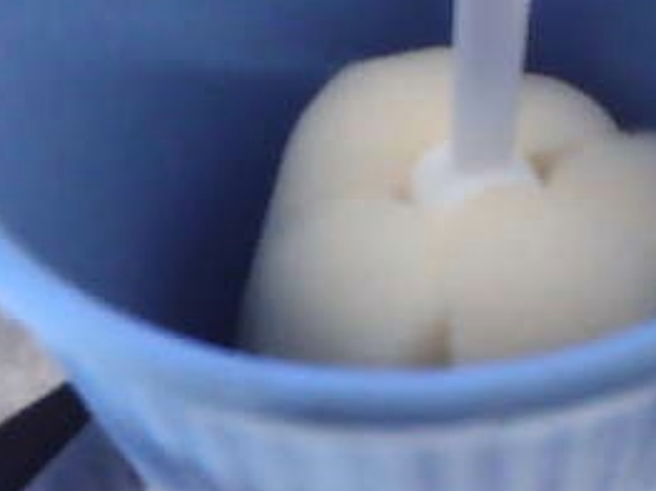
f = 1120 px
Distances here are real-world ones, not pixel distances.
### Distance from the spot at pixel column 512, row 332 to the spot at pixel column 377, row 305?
12 mm or so.

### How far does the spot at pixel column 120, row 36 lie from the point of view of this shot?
It's 110 mm away.

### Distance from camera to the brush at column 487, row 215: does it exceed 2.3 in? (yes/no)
yes

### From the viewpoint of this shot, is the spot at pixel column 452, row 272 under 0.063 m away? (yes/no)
no

